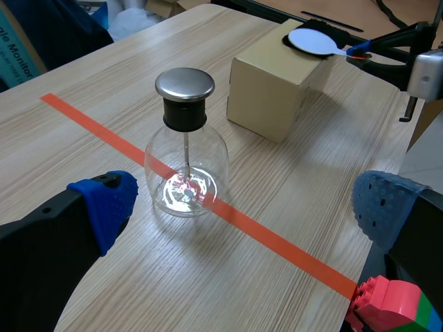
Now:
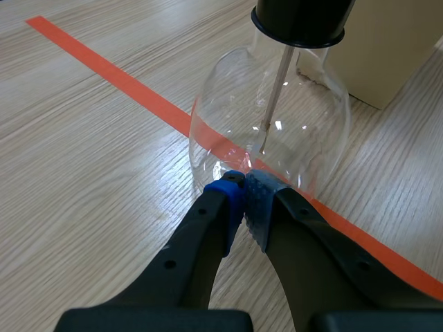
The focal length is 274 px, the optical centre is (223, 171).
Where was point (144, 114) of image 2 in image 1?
[122, 158]
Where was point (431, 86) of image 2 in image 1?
[317, 124]
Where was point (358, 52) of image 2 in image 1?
[256, 110]
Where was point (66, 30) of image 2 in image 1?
[68, 102]
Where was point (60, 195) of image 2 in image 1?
hidden
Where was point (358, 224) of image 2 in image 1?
[251, 216]
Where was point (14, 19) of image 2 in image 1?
[33, 97]
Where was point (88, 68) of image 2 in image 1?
[85, 129]
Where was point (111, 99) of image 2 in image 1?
[101, 149]
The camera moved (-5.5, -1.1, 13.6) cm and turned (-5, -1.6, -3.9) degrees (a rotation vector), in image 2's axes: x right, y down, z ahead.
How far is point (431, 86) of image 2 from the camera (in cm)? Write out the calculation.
In image 1: (317, 124)
Lens distortion: small
Corrected for the turn = (317, 124) rotated by (5, 1.6, 3.9) degrees = (331, 105)
Parallax in x = 331 - 431 = -100 px
Pixels from centre = 331 - 223 = 108 px
Depth = (focal length × move right - pixels from centre × move ahead) / parallax = (274 × (-5.5) - 108 × 13.6) / (-100) = (-1507 - 1468.8) / (-100) = -2975.8 / (-100) = 29.8 cm
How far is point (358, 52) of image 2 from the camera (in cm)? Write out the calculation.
In image 1: (256, 110)
Lens distortion: small
Corrected for the turn = (256, 110) rotated by (5, 1.6, 3.9) degrees = (270, 87)
Parallax in x = 270 - 358 = -88 px
Pixels from centre = 270 - 223 = 47 px
Depth = (focal length × move right - pixels from centre × move ahead) / parallax = (274 × (-5.5) - 47 × 13.6) / (-88) = (-1507 - 639.2) / (-88) = -2146.2 / (-88) = 24.4 cm
